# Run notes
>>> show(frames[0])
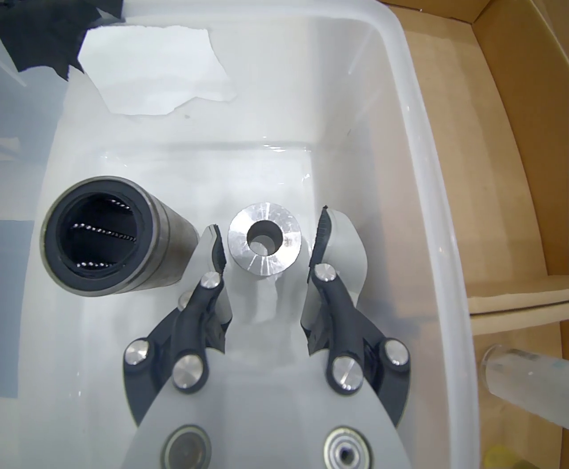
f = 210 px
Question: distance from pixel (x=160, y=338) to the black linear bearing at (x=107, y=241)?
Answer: Around 2.5 inches

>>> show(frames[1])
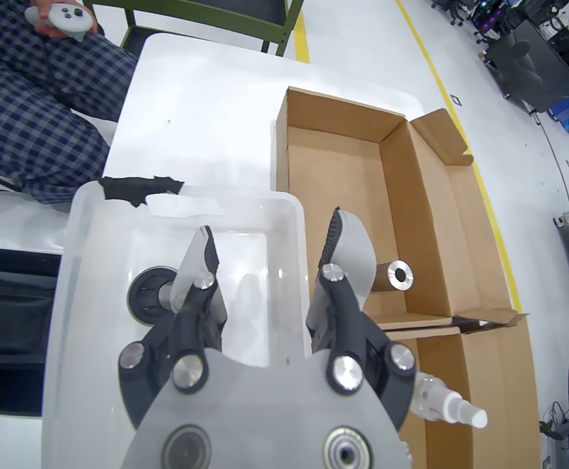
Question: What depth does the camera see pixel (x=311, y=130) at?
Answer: Around 14.7 inches

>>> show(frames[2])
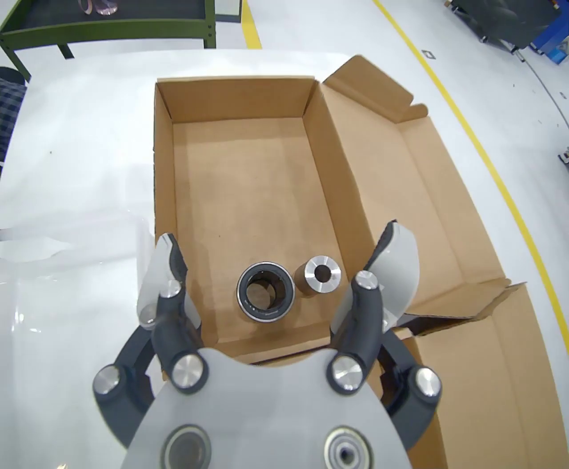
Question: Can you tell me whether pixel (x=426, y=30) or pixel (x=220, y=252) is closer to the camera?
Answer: Pixel (x=220, y=252)

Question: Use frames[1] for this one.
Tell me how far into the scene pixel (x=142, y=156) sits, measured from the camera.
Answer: Around 11.6 inches

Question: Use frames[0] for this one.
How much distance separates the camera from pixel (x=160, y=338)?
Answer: Around 2.8 inches

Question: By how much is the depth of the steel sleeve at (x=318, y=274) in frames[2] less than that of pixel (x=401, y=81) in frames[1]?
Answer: 57.3 inches

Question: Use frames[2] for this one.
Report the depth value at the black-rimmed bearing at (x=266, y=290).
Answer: Around 9.8 inches

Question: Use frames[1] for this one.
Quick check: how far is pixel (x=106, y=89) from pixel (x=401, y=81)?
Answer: Around 83.2 inches

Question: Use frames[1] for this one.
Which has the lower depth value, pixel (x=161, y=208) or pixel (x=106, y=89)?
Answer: Pixel (x=161, y=208)

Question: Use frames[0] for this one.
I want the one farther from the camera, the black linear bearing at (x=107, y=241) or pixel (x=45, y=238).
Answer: The black linear bearing at (x=107, y=241)

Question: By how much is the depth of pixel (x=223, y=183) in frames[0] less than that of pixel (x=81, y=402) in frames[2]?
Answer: 1.1 inches

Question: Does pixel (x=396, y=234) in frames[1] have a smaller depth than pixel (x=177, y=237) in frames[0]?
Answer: No

